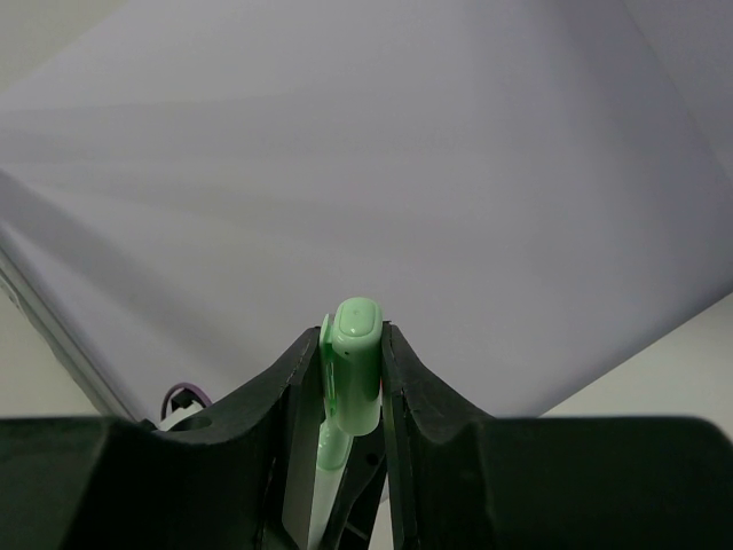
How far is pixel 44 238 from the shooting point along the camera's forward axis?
70.6 cm

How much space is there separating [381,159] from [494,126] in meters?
0.182

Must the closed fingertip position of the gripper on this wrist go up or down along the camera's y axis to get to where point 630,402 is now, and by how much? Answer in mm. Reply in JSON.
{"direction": "down", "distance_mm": 159}

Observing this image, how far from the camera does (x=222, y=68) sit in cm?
67.3

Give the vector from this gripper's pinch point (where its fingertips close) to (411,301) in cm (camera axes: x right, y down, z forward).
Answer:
(7.5, 1.9, 58.8)

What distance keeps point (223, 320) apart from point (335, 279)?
0.190m

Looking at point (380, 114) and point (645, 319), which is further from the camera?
point (645, 319)

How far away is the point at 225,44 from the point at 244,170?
18.5 centimetres

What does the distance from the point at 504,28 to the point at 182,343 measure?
2.305 ft

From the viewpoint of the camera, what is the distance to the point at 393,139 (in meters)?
0.699

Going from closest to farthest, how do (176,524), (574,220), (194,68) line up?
(176,524) < (194,68) < (574,220)

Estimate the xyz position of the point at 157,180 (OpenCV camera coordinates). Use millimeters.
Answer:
(-326, -151, 695)

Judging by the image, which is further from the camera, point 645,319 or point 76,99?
point 645,319

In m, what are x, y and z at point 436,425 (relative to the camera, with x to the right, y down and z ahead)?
(0.011, 0.023, 0.072)

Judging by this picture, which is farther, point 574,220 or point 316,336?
point 574,220

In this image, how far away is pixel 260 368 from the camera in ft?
2.408

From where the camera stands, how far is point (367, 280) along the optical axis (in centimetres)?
73.0

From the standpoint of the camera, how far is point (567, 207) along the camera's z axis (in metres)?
0.719

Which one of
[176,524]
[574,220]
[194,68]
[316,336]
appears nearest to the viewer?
[176,524]

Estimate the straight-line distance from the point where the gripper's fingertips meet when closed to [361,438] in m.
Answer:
0.148

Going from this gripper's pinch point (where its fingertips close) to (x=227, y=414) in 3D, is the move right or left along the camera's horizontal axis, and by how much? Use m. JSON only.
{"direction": "left", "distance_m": 0.020}

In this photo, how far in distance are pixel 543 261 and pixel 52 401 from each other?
82.0cm

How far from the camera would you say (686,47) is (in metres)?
0.631

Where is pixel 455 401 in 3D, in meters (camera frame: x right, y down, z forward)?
(0.016, 0.023, 0.086)

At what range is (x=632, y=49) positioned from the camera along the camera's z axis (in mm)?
686

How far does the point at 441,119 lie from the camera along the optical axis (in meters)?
0.698

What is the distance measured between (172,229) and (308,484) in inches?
26.51
